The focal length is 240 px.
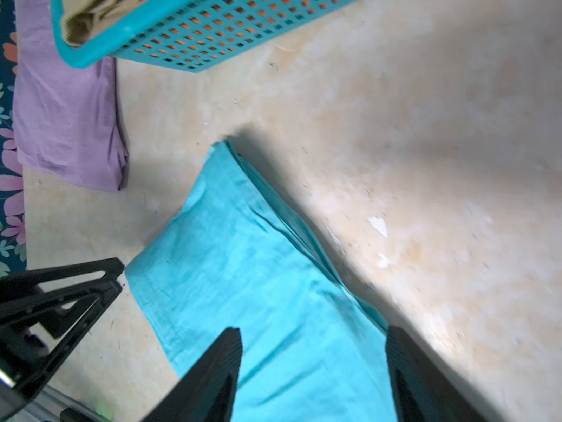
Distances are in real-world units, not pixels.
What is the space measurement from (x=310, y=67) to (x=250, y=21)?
6.0 cm

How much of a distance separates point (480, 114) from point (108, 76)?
16.43 inches

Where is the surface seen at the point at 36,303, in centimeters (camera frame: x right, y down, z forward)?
(-15.9, 5.6, 17.0)

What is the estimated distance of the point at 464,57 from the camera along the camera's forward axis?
0.524 feet

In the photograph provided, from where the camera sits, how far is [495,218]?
0.512ft

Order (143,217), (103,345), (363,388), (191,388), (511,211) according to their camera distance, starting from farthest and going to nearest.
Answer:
(103,345), (143,217), (363,388), (511,211), (191,388)

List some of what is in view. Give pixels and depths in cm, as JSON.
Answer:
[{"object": "teal basket", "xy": [197, 43], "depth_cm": 20.5}, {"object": "lilac pants", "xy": [66, 120], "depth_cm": 37.4}]

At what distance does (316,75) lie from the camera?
21.1 centimetres

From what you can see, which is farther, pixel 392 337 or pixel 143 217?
pixel 143 217

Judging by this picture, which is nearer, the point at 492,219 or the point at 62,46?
the point at 492,219

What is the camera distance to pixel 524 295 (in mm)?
150

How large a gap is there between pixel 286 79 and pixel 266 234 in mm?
138

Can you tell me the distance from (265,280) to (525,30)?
0.844 ft

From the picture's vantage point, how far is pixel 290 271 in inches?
7.84

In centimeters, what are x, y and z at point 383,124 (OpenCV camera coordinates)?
(8.5, -6.7, 18.7)

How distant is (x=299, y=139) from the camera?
222mm

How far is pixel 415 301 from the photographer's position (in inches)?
7.18

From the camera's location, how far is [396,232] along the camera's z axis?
0.187 meters
